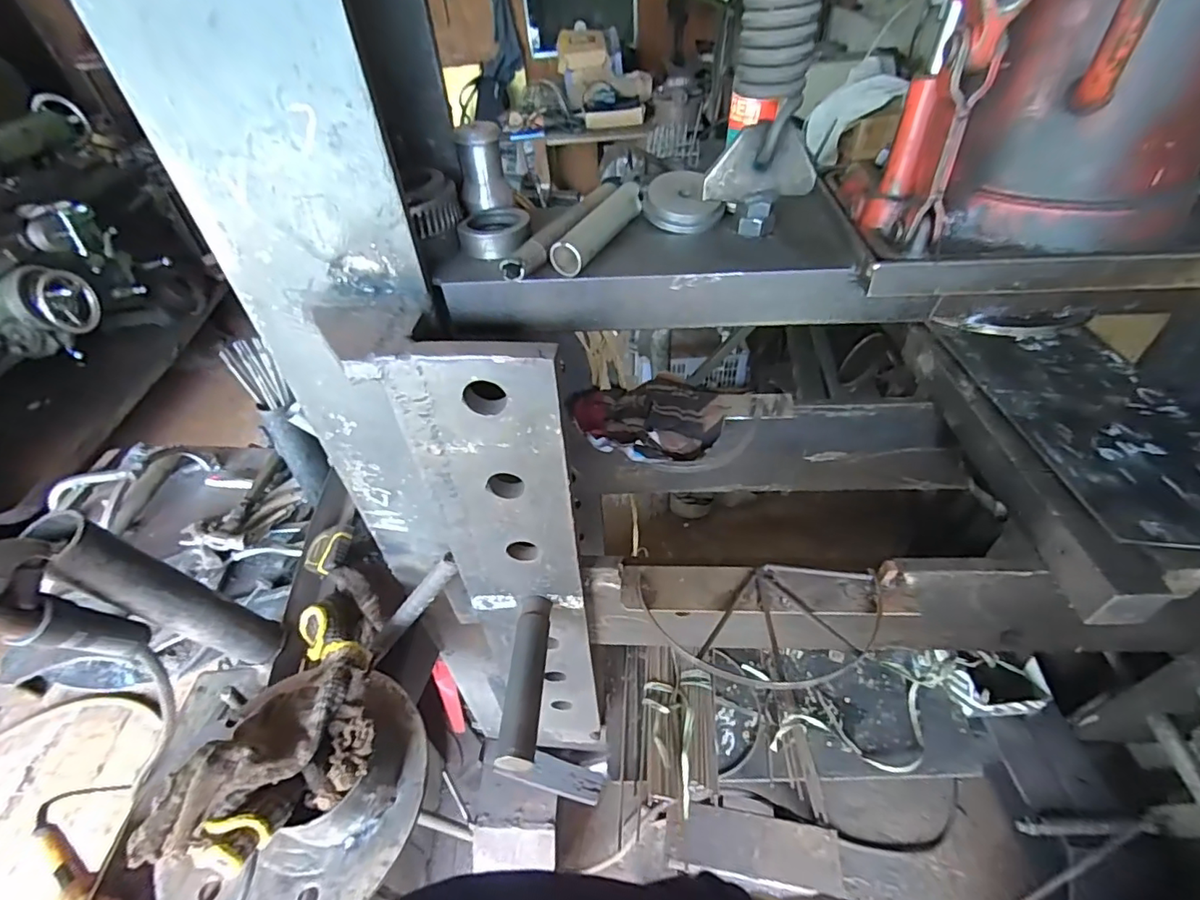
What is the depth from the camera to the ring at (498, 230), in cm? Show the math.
Edges: (456, 232), (530, 232)
Real span parallel to the image plane ≈ 6.2 cm
Apparent span = 530 − 456 = 74 px
Focal length ≈ 540 px
Depth = focal length × real span / apparent span = 540 × 6.2 / 74 = 45.2 cm
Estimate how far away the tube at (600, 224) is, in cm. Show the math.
Edges: (554, 270), (639, 186)
Real span parallel to the image plane ≈ 9.8 cm
Apparent span = √((639 − 554)² + (270 − 186)²) = 120 px
Depth = focal length × real span / apparent span = 540 × 9.8 / 120 = 44.1 cm
